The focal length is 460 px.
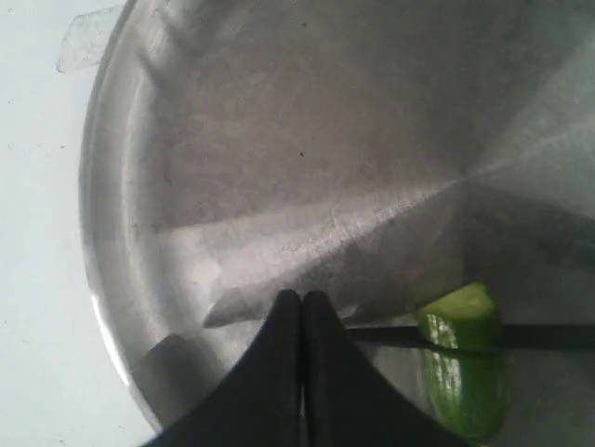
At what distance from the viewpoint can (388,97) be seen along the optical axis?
0.534 feet

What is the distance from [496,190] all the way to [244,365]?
4.51 inches

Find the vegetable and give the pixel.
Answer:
(466,363)

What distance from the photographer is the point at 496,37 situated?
16.3 cm

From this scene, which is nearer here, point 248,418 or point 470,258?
point 248,418

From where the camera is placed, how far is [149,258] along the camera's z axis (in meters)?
0.159

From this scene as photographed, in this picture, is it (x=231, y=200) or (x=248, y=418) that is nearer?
(x=248, y=418)

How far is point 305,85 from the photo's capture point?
16.5 cm

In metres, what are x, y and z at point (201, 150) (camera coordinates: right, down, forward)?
(-0.034, -0.019, 0.163)

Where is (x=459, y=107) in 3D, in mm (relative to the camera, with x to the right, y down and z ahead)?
(57, -34, 162)

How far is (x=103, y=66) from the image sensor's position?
16.7 cm

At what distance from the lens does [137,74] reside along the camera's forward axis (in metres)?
0.167

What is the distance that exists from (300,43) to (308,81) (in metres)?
0.014

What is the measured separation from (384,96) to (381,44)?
1.9 centimetres

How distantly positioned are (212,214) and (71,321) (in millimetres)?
60

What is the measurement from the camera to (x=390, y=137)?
161 mm

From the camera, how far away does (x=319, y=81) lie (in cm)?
16.4
